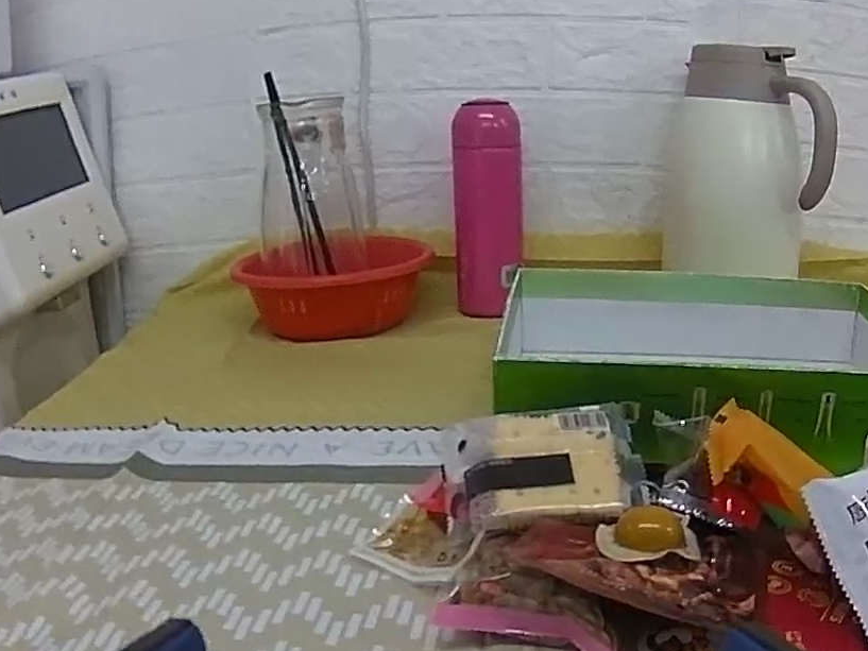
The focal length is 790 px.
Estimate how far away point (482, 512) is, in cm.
34.2
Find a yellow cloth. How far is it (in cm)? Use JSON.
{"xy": [201, 360], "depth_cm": 63.8}
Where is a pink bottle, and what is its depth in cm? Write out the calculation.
Pixel: (484, 125)
Endpoints: (455, 209), (521, 207)
Span in the image = √((521 - 455)² + (209 - 207)²) = 66 px
Physical span ≈ 6.1 cm
Depth = focal length · physical span / span in the image = 790 · 6.1 / 66 = 73.0 cm
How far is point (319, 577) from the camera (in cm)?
36.4
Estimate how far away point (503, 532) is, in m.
0.34
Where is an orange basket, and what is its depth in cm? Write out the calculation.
Pixel: (354, 303)
Endpoints: (254, 303), (418, 278)
Span in the image = √((418 - 254)² + (303 - 278)²) = 166 px
Physical span ≈ 14.6 cm
Depth = focal length · physical span / span in the image = 790 · 14.6 / 166 = 69.5 cm
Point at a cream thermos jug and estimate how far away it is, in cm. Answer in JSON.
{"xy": [738, 198], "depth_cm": 63.9}
